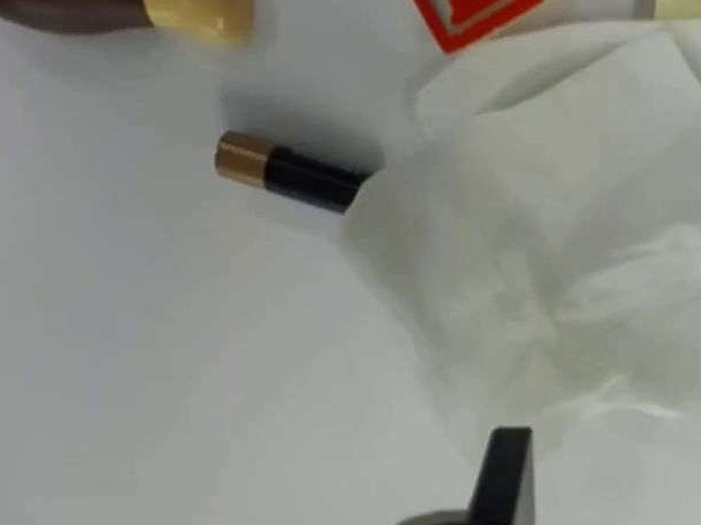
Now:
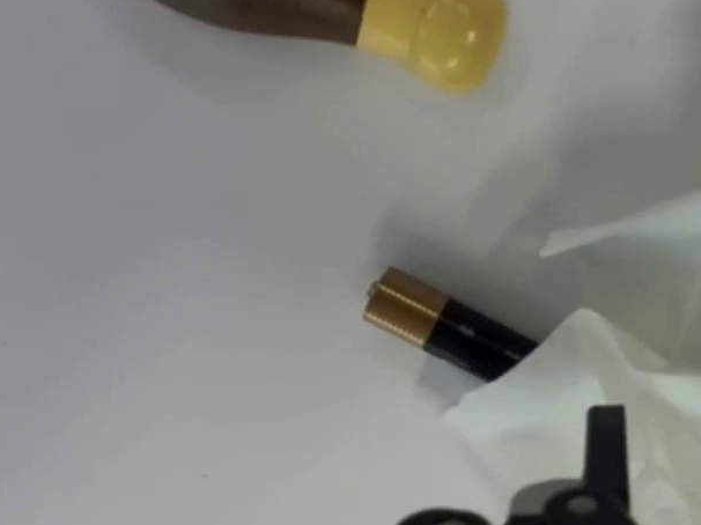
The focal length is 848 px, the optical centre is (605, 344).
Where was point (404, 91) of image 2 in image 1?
[204, 51]
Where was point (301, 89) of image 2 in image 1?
[139, 65]
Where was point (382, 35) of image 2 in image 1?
[165, 12]
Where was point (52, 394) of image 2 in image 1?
[60, 323]
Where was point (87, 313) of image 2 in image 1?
[62, 259]
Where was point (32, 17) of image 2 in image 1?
out of view
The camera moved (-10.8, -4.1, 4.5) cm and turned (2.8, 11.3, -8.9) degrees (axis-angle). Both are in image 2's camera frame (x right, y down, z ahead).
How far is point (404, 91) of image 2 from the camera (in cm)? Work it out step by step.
Same point in image 1: (204, 51)
Lens distortion: small
Corrected for the turn = (204, 51) rotated by (-2.8, -11.3, 8.9) degrees = (41, -12)
Shift in x = 41 - 404 = -363 px
Pixels from centre = 41 - 605 = -564 px
Depth = (focal length · move right - pixels from centre · move ahead) / shift = (848 · (-10.8) - (-564) · 4.5) / (-363) = (-9158.4 - (-2538)) / (-363) = -6620.4 / (-363) = 18.2 cm
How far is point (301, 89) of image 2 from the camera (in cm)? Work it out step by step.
Same point in image 1: (139, 65)
Lens distortion: small
Corrected for the turn = (139, 65) rotated by (-2.8, -11.3, 8.9) degrees = (-41, -15)
Shift in x = -41 - 301 = -342 px
Pixels from centre = -41 - 605 = -646 px
Depth = (focal length · move right - pixels from centre · move ahead) / shift = (848 · (-10.8) - (-646) · 4.5) / (-342) = (-9158.4 - (-2907)) / (-342) = -6251.4 / (-342) = 18.3 cm
